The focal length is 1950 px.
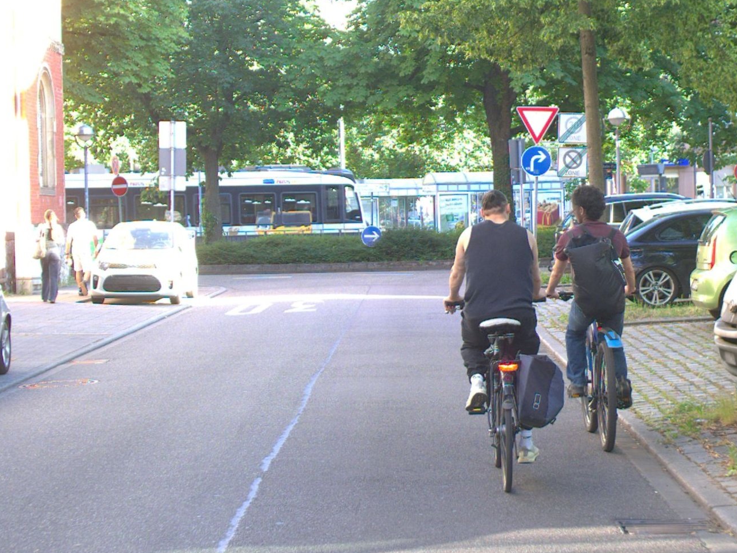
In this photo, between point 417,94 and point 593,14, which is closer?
point 593,14

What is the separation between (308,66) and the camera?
56042mm

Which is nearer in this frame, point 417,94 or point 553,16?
point 553,16

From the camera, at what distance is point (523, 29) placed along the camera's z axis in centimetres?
2800

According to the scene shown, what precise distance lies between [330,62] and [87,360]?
32.1 meters

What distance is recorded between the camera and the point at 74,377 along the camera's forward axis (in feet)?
66.2

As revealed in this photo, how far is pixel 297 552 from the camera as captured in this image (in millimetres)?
9340

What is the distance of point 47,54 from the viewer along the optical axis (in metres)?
40.5

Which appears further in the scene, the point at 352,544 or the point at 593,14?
the point at 593,14

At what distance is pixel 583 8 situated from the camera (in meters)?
23.6

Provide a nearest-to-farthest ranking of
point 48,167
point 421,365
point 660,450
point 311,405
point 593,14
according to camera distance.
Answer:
1. point 660,450
2. point 311,405
3. point 421,365
4. point 593,14
5. point 48,167

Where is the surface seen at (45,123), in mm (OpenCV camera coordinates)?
(-6590, -3105, 40015)

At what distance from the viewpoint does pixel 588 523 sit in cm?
1012

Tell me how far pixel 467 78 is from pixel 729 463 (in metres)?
44.7

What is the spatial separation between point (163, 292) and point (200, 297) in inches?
35.9

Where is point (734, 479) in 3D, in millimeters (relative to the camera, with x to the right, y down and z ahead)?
(2152, 1183, 11417)

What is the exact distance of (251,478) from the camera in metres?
11.9

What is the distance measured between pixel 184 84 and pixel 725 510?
49835mm

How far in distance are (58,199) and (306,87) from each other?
15.9 metres

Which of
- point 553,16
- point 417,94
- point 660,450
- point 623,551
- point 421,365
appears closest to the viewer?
point 623,551

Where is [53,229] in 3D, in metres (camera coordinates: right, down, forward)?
(-5.55, -0.83, 34.55)

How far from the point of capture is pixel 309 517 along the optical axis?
1035 centimetres

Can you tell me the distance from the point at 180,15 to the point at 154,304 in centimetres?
1514
